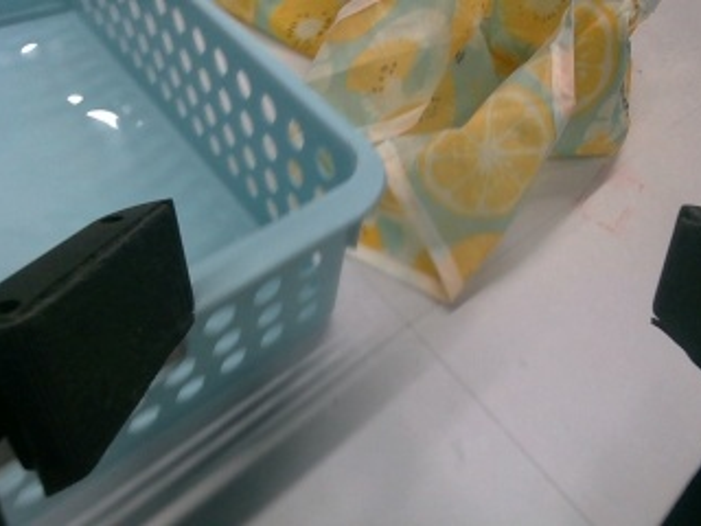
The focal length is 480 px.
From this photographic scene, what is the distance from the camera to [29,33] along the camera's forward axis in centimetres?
27.9

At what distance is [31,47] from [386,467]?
286mm

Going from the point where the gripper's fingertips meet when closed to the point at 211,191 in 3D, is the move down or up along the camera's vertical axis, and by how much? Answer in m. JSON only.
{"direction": "up", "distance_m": 0.028}

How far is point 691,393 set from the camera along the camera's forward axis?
0.182 meters

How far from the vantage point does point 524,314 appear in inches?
7.86

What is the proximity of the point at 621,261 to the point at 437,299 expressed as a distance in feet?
0.316

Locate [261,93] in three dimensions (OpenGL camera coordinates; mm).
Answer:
(-28, 54, -155)

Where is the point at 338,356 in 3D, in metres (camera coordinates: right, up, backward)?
(-0.004, -0.036, -0.185)

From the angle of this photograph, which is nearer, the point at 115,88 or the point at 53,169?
the point at 53,169

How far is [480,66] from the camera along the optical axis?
0.230 meters

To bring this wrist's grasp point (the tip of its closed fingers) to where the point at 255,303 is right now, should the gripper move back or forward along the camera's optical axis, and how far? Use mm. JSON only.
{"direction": "forward", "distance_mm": 32}

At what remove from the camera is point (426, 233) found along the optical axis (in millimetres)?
189

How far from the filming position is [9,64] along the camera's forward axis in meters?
0.263

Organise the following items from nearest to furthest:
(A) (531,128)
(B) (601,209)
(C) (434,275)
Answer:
(A) (531,128)
(C) (434,275)
(B) (601,209)

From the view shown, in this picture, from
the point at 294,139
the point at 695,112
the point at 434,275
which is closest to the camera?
the point at 294,139

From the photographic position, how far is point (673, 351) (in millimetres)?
193

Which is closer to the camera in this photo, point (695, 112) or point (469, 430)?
point (469, 430)

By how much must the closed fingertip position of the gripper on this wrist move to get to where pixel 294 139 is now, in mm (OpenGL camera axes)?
(-31, 34, -44)

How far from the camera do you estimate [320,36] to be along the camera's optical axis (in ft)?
0.918

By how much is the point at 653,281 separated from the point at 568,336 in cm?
5.9

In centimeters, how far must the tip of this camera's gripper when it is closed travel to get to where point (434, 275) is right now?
10.0

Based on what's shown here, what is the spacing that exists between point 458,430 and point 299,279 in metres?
0.082

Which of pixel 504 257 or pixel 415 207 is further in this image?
pixel 504 257

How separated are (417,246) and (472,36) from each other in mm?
110

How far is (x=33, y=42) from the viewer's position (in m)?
0.275

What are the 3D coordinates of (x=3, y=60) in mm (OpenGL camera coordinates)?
(-181, 107, -265)

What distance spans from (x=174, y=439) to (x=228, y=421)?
0.018 metres
